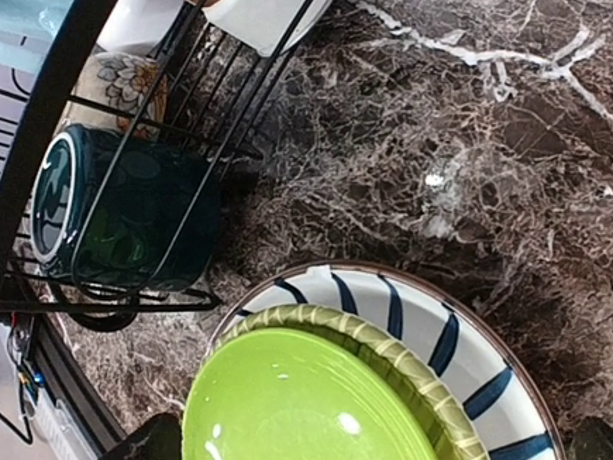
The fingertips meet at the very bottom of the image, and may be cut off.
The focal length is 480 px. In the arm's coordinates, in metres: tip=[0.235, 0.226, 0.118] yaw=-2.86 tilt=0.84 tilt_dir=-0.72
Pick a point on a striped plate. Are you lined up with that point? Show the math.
Striped plate: pixel (481, 371)
Where the gripper would land, going straight down: (497, 392)
Offset right in the picture: about -0.007 m
Offset up in the picture: about 0.008 m
Picture right, in the arm's axes = (cos(yaw), sin(yaw)) = (cos(-2.86), sin(-2.86)) = (-0.961, -0.278)
Picture up, in the arm's axes = (-sin(yaw), cos(yaw)) = (0.278, -0.961)
Move = offset right * picture right + offset up * picture up = -0.007 * (-0.961, -0.278) + 0.008 * (0.278, -0.961) = (0.009, -0.006) m
Goal = tip + move = (0.235, 0.226) + (0.009, -0.006) = (0.244, 0.220) m
Length of the move = sqrt(0.009^2 + (-0.006)^2) = 0.011 m
Lined up (within 0.02 m)? 0.011 < 0.02, so yes
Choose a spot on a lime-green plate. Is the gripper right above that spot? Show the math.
Lime-green plate: pixel (302, 449)
Where the gripper would land, going straight down: (497, 392)
Offset right in the picture: about -0.084 m
Offset up in the picture: about -0.030 m
Picture right, in the arm's axes = (cos(yaw), sin(yaw)) = (cos(-2.86), sin(-2.86)) = (-0.961, -0.278)
Picture up, in the arm's axes = (-sin(yaw), cos(yaw)) = (0.278, -0.961)
Move = offset right * picture right + offset up * picture up = -0.084 * (-0.961, -0.278) + (-0.030) * (0.278, -0.961) = (0.072, 0.052) m
Goal = tip + move = (0.235, 0.226) + (0.072, 0.052) = (0.307, 0.278) m
Length of the move = sqrt(0.072^2 + 0.052^2) = 0.089 m
Lined up (within 0.02 m)? 0.089 >= 0.02, so no
